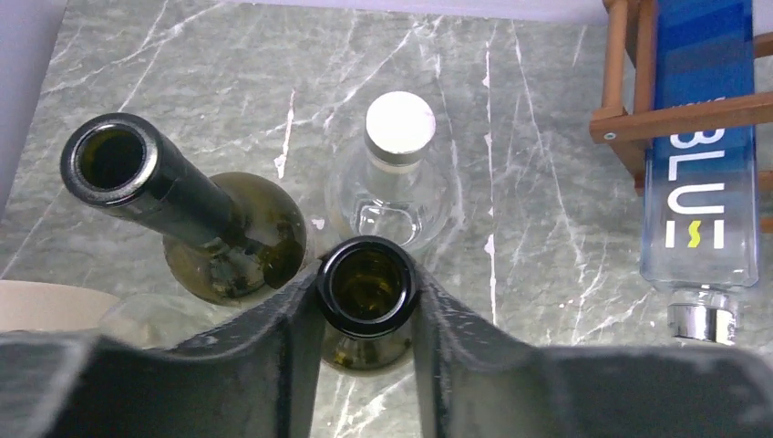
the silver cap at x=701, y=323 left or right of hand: right
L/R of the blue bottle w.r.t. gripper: right
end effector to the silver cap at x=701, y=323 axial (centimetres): 3
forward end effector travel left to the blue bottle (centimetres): 8
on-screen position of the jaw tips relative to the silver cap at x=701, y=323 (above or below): above
